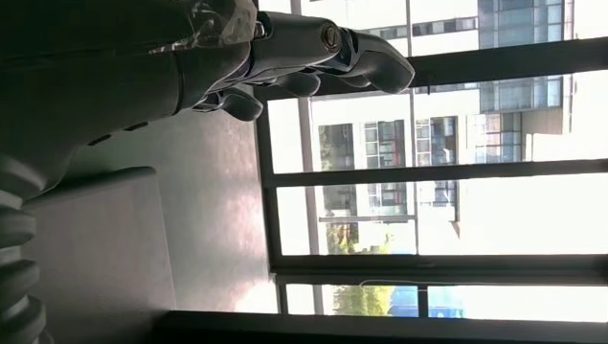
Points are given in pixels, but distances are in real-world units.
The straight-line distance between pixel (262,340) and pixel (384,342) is 0.094 m.
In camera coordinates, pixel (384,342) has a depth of 0.291 m.
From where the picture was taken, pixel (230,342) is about 0.324 m away.
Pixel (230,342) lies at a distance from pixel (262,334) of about 0.030 m.
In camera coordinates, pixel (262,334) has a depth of 0.316 m.
